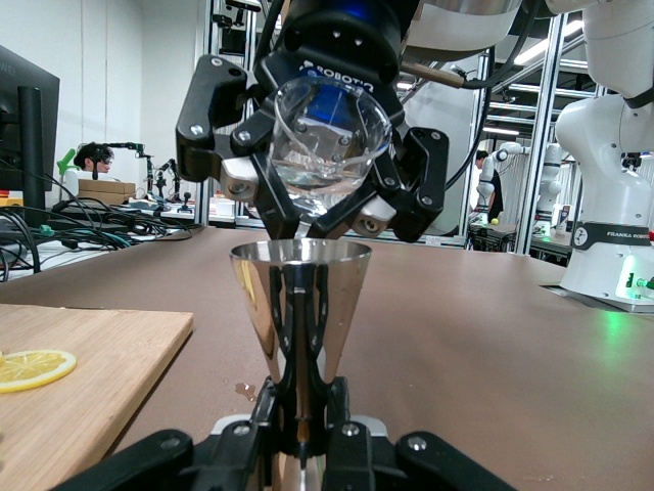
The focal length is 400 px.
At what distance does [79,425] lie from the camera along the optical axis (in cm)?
21.9

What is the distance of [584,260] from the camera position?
30.30 inches

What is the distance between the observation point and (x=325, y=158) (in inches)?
8.06

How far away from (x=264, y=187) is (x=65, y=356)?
0.700ft

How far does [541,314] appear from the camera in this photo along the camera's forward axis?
2.060 feet

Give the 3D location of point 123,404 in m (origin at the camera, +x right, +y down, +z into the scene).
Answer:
(-0.128, 0.096, 0.243)

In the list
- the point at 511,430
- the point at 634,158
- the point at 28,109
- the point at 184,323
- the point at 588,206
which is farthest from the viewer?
the point at 28,109

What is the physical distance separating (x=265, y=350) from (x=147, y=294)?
1.558 feet

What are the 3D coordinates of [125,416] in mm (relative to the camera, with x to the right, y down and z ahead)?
(-127, 103, 243)

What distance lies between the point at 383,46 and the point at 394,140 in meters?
0.056

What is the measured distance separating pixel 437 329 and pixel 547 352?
0.126 meters

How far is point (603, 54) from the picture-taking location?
1.713 ft

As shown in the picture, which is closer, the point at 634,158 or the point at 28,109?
the point at 634,158

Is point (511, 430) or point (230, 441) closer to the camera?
point (230, 441)

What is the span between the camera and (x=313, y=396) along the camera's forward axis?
128 mm

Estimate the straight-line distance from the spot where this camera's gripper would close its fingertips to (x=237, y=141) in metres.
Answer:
0.135

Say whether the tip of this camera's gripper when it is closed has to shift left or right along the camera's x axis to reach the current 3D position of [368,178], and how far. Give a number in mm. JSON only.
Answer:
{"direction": "right", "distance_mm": 32}

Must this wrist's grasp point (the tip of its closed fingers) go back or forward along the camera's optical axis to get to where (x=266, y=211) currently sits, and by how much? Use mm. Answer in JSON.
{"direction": "forward", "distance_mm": 49}

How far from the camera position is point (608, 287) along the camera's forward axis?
731 millimetres

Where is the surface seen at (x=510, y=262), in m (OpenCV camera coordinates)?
(0.565, 0.039, 1.238)

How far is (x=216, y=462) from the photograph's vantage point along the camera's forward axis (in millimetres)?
98

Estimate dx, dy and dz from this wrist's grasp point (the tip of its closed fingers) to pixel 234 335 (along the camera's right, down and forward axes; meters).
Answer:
(-0.092, 0.029, 0.259)

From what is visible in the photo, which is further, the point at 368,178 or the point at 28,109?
the point at 28,109

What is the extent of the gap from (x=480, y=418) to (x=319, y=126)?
24.5cm

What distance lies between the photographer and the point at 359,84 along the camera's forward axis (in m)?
0.246

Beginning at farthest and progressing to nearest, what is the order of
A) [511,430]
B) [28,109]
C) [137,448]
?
[28,109] > [511,430] > [137,448]

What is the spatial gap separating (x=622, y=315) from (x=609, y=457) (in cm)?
51.2
